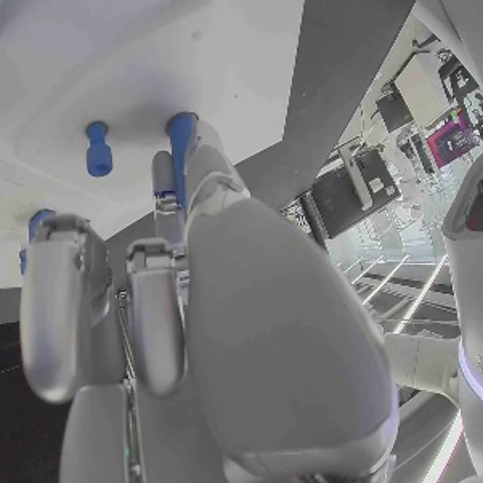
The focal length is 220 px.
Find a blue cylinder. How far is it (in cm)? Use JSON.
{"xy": [100, 156], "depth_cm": 8.8}
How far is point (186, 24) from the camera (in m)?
0.076
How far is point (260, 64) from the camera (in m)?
0.121
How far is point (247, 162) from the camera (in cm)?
25.0
